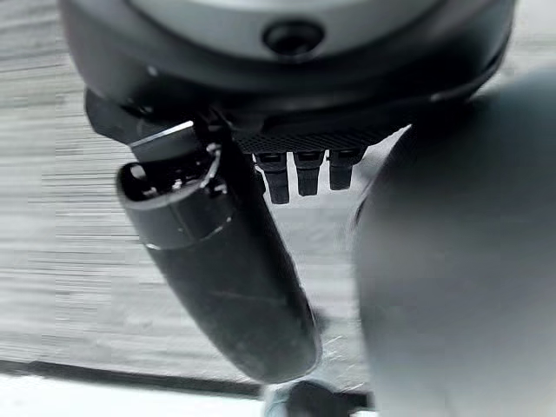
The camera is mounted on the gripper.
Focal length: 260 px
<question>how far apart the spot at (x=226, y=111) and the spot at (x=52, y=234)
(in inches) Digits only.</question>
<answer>35.6</answer>
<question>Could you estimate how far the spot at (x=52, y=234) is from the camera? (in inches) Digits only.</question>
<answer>28.5</answer>
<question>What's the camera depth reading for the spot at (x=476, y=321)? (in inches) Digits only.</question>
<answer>2.5</answer>
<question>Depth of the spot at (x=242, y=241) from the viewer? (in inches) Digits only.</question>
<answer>2.6</answer>
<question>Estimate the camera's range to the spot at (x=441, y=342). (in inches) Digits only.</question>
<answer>2.8</answer>
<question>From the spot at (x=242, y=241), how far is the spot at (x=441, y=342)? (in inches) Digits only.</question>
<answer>2.3</answer>
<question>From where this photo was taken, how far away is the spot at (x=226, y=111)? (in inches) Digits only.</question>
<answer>2.3</answer>
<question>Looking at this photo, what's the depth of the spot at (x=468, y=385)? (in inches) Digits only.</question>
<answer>2.5</answer>
